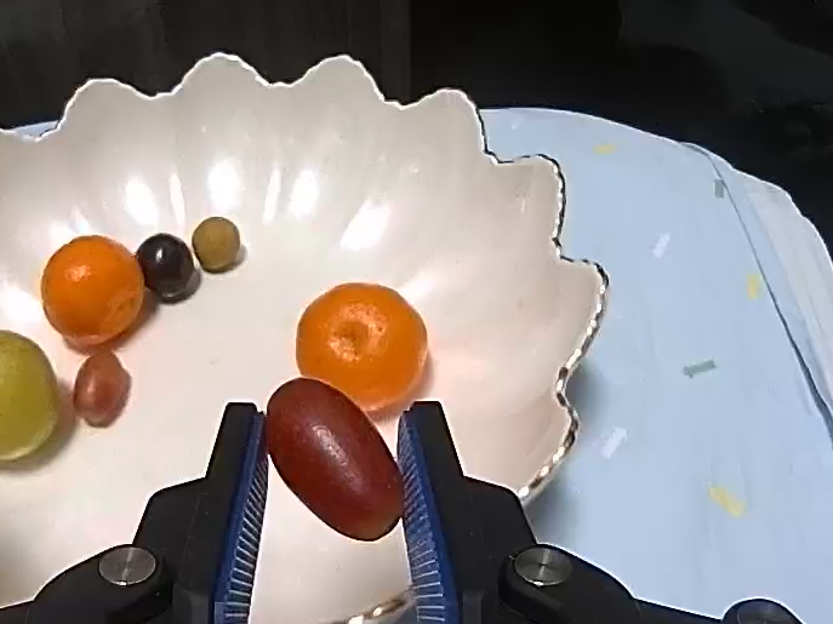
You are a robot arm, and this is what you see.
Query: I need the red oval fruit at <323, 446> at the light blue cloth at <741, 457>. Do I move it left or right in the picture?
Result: Right.
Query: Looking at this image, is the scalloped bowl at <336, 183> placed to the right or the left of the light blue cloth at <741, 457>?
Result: Left.
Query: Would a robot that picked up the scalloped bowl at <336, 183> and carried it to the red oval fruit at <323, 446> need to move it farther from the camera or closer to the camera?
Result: Closer.
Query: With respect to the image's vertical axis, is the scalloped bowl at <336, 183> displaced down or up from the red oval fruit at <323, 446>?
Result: Up.
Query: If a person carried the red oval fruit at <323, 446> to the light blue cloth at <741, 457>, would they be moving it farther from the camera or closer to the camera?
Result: Farther.
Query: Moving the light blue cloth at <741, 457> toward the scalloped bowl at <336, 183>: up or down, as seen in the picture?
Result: Up.
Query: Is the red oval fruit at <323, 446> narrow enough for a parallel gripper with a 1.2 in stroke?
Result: Yes.
